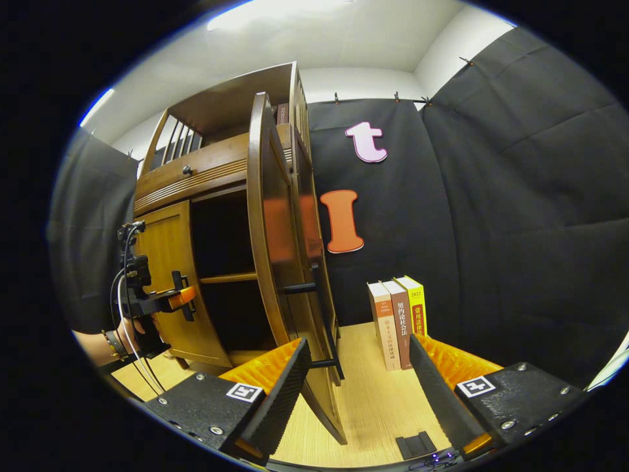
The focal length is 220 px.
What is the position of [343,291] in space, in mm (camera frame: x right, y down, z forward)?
(130, 292, 940)

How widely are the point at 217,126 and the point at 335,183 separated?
2.371 ft

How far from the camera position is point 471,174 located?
728 mm

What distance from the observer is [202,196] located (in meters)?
0.484

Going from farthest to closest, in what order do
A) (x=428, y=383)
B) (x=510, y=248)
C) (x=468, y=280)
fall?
(x=468, y=280) > (x=510, y=248) > (x=428, y=383)

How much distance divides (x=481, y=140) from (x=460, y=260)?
0.689 meters

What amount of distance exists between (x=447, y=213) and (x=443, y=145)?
1.421 ft

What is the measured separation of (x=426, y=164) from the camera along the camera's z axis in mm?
918

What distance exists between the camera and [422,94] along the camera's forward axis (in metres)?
0.966

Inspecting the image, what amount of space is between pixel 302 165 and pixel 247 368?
0.539m

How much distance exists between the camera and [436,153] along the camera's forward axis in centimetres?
93.6

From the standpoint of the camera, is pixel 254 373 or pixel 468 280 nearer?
pixel 254 373

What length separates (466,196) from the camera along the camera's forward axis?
0.779m

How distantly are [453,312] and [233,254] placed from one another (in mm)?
1099

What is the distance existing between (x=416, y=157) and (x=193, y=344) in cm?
130.1

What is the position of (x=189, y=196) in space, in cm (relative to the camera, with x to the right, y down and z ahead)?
(-33.8, -11.6, 48.2)

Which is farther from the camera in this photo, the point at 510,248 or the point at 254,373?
the point at 510,248

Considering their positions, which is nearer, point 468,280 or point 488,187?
point 488,187

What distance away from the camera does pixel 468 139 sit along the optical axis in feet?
2.258

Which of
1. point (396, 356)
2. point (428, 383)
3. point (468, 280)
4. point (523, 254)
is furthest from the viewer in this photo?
point (468, 280)

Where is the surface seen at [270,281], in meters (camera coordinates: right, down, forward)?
(-0.032, 0.035, 0.142)

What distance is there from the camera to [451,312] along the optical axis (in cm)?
84.2

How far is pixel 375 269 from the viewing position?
93.1cm
